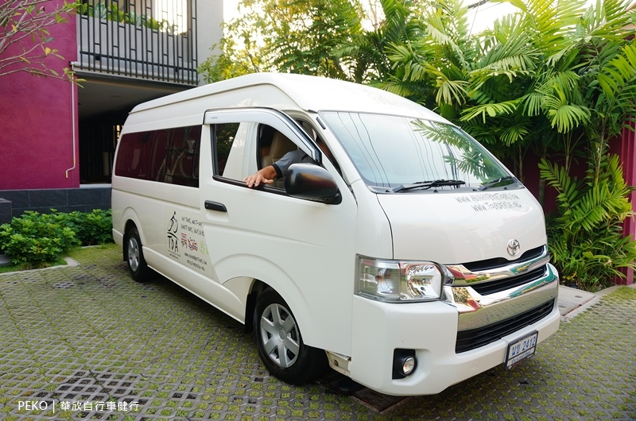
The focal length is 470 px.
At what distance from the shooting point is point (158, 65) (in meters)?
10.5

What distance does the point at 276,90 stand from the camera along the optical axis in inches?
139

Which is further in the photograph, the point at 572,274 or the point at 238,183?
the point at 572,274

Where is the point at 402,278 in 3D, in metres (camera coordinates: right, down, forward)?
(0.47, 0.38, 2.62)

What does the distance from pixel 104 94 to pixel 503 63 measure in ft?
30.5

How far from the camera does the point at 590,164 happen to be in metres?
5.95

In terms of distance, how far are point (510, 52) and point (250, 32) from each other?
238 inches

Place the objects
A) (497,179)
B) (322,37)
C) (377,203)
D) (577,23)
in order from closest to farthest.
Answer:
1. (377,203)
2. (497,179)
3. (577,23)
4. (322,37)

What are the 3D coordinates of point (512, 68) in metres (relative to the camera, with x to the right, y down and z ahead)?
(2.42, -1.77, 5.86)

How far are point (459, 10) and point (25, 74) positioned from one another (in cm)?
746

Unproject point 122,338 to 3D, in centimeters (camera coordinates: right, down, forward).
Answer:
(-178, 117, 427)

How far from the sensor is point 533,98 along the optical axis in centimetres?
562

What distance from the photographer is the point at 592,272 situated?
6133mm

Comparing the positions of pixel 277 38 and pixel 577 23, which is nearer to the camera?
pixel 577 23

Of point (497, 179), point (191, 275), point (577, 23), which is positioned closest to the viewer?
point (497, 179)

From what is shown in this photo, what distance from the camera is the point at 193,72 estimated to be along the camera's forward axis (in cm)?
1111

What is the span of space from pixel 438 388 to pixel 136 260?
461cm

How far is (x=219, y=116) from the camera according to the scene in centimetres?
411

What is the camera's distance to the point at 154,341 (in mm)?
4215

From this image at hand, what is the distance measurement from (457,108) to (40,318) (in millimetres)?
5677

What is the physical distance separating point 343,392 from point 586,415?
5.33 ft

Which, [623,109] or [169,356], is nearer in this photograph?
[169,356]

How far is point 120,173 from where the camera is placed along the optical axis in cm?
653
